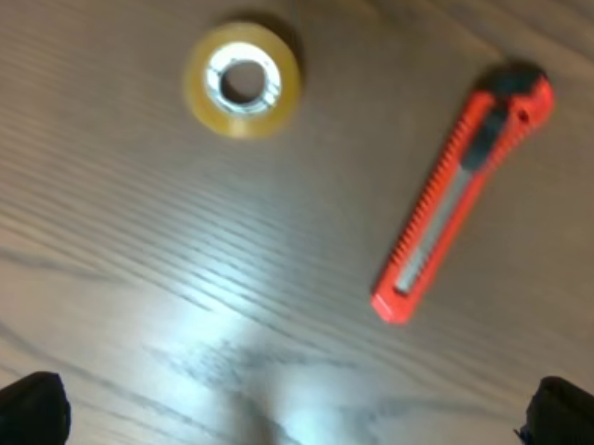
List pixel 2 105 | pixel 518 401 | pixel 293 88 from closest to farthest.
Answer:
pixel 293 88
pixel 2 105
pixel 518 401

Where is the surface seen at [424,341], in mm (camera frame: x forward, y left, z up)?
(289, -74, -69)

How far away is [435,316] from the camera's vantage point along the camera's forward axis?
0.937 feet

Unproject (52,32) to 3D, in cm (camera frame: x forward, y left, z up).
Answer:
(26.0, 12.8, 10.0)

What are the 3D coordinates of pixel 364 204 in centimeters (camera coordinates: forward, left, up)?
(27.3, -3.7, 1.0)

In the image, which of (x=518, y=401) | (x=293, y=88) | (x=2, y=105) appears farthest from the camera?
(x=518, y=401)

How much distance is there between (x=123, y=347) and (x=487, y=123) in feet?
0.789

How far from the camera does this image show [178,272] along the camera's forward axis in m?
0.286

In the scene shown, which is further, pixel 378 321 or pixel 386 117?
pixel 378 321

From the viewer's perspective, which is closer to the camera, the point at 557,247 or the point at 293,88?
the point at 293,88

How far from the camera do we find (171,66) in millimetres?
261

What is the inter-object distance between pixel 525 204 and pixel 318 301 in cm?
12.5

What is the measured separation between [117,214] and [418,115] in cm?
17.3

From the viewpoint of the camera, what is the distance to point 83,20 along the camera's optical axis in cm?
25.8

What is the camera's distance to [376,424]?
302 mm

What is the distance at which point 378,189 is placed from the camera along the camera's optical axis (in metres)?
0.271

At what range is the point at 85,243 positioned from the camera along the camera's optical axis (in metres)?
0.284

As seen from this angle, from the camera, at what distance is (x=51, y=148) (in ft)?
0.896

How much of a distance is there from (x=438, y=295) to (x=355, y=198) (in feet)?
0.241

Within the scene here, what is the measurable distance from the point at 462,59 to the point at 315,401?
21.0 cm

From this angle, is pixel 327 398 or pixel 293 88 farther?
pixel 327 398

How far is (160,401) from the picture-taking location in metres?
0.305

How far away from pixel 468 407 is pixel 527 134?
16.2 centimetres
